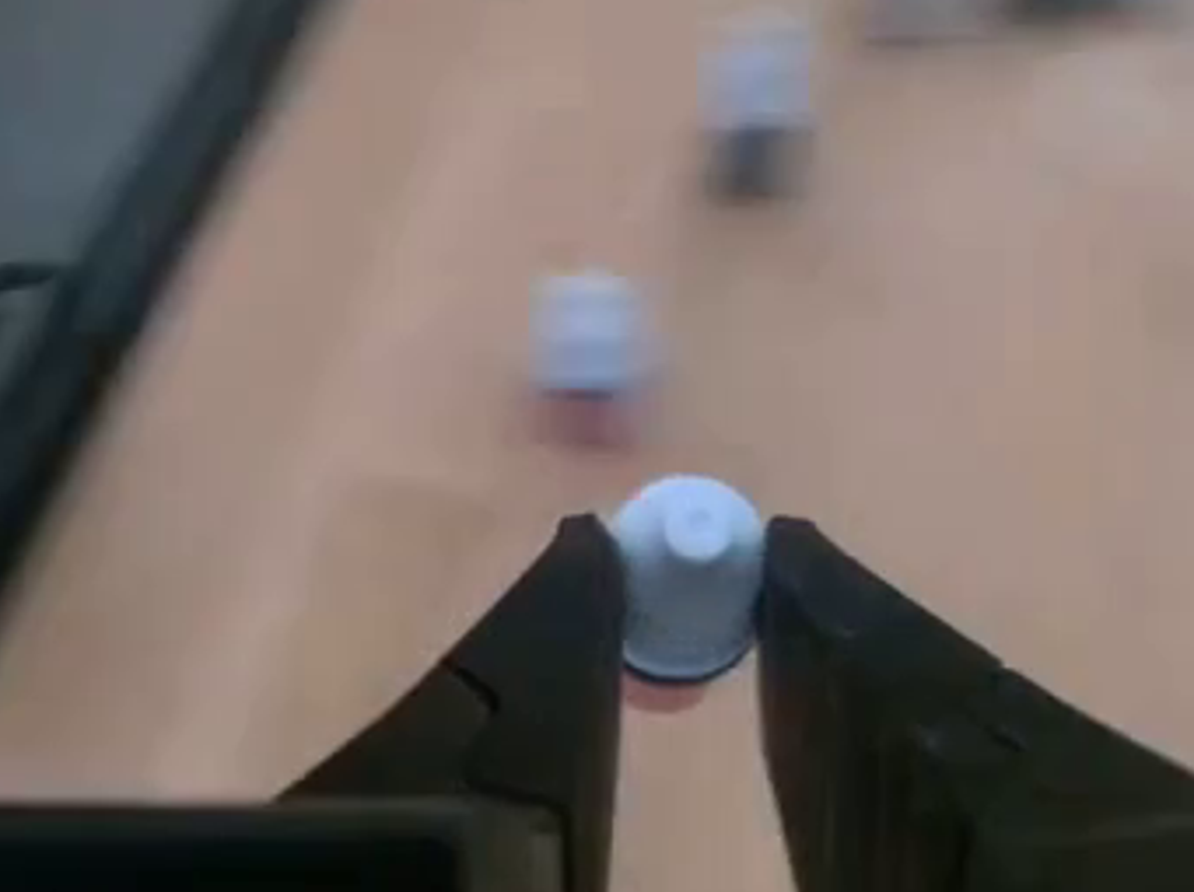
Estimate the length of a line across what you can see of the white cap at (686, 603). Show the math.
Physical size ≈ 2.0 cm
Endpoints: (686, 477), (686, 680)
Size in the image = 680 - 477 = 203 px
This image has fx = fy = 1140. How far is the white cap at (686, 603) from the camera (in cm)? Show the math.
Distance from the camera = focal length * physical size / size in the image = 1140 * 2.0 / 203 = 11.2 cm
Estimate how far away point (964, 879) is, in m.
0.062
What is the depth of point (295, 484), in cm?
24.3
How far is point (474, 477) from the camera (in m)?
0.240
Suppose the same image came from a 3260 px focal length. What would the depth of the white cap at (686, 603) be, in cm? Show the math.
Distance from the camera = focal length * physical size / size in the image = 3260 * 2.0 / 203 = 32.1 cm
